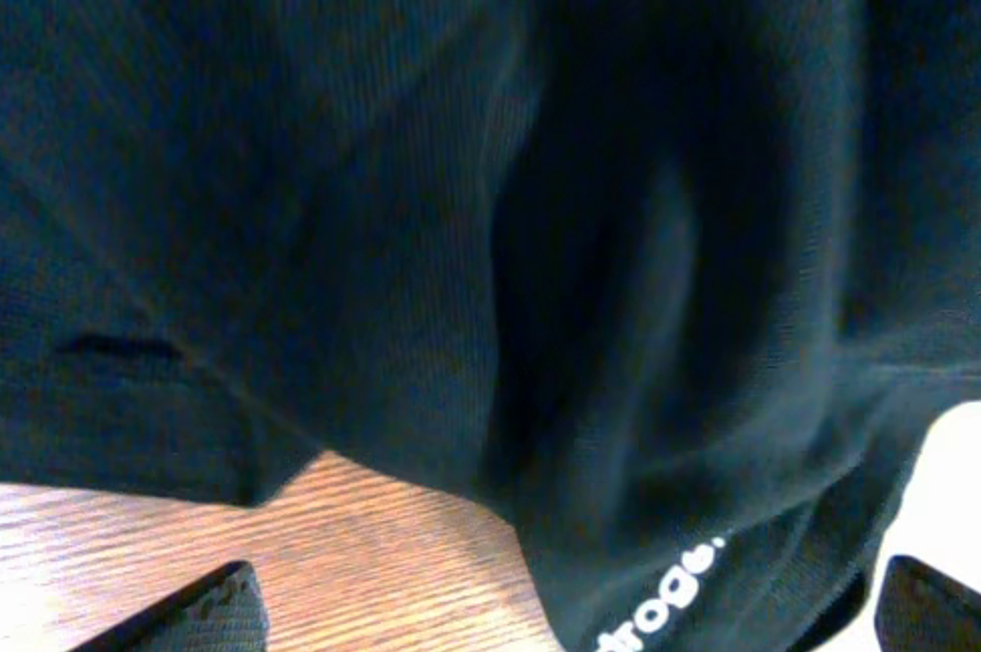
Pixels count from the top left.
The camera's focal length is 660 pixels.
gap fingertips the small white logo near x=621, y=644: 3.6 centimetres
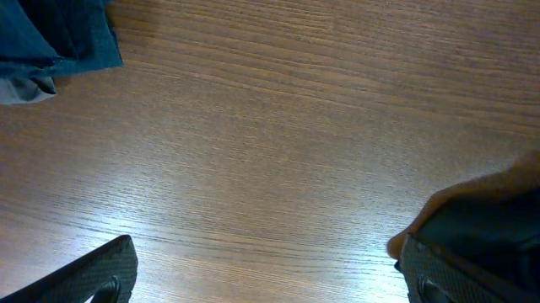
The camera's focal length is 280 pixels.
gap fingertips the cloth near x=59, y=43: 19.1 centimetres
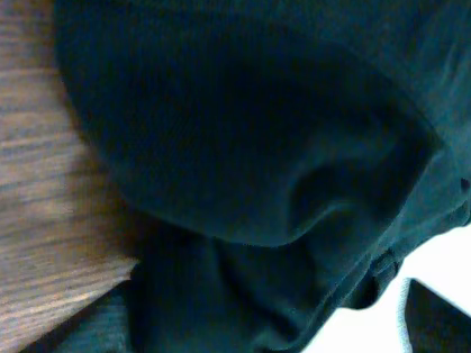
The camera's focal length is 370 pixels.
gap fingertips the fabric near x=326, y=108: 5.3 centimetres
